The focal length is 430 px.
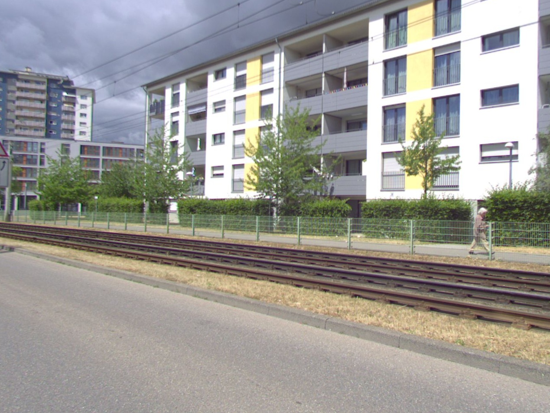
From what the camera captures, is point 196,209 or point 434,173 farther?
point 196,209

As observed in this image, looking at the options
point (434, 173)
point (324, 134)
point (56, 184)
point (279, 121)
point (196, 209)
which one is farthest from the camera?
point (56, 184)

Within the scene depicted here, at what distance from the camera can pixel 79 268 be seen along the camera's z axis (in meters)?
10.3

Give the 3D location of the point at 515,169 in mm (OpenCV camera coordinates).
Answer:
(11509, -1692, 19661)

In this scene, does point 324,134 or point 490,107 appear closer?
point 490,107

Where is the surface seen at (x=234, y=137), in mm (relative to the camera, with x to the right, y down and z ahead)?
(-3294, -5579, 36214)

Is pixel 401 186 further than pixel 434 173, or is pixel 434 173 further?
pixel 401 186

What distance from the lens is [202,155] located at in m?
39.4

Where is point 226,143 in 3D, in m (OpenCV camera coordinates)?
(-4.03, -5.11, 36.65)

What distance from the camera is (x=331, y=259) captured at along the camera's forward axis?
13.7 m

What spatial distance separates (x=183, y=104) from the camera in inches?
1641

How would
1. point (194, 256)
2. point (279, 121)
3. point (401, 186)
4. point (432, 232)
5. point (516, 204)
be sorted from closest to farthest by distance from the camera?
point (194, 256), point (516, 204), point (432, 232), point (401, 186), point (279, 121)

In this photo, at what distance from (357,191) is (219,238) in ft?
32.6

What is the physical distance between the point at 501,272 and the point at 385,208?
1026 centimetres

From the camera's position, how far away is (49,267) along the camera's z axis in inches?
419

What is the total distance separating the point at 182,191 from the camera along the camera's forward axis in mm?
37288

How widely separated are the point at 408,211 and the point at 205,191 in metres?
23.1

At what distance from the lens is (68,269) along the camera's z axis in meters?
10.3

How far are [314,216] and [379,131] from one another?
22.0 feet

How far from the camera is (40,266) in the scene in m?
10.6

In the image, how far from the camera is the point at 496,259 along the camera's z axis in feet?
37.4

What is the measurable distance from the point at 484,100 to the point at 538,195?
751 cm

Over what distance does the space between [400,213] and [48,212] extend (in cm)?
3094
